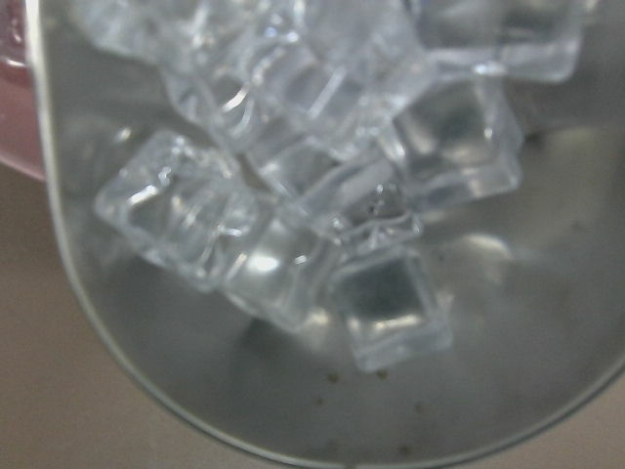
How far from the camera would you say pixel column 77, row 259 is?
Approximately 7.8 cm.
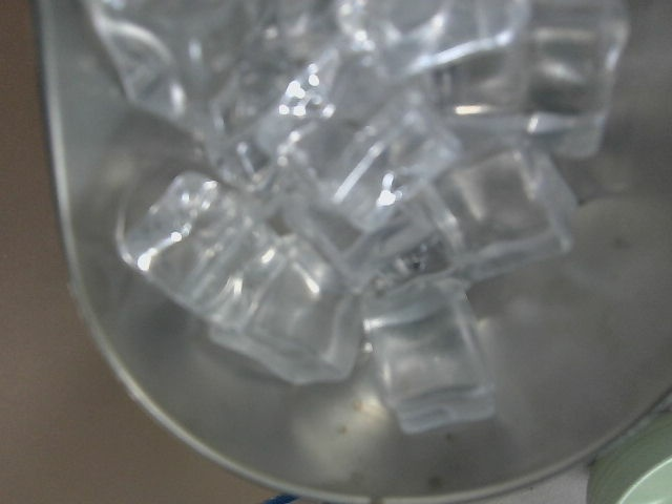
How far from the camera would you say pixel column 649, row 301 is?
Approximately 14.8 cm.
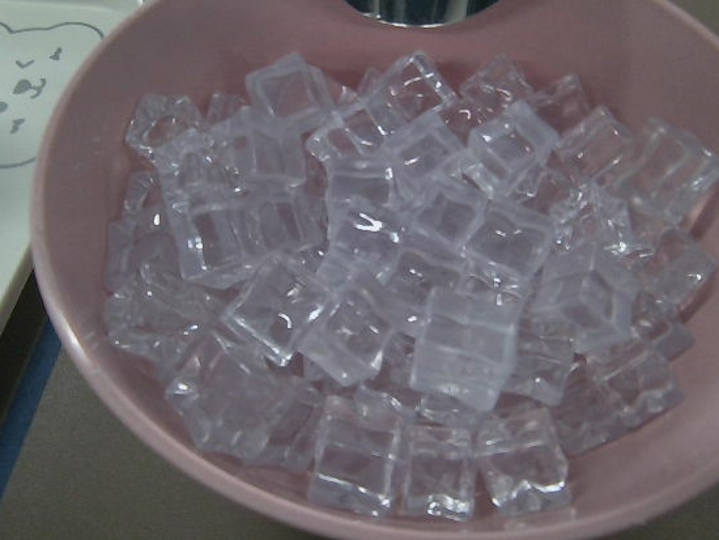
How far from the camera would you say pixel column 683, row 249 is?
Approximately 18.7 cm.
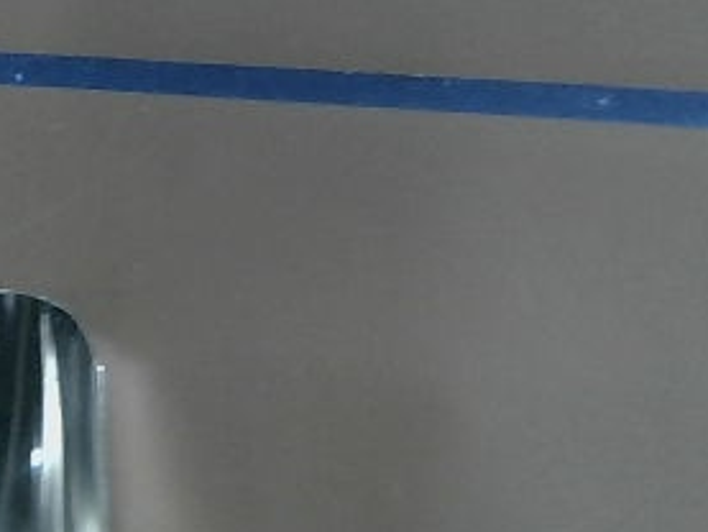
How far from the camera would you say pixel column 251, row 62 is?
Approximately 34.2 cm.
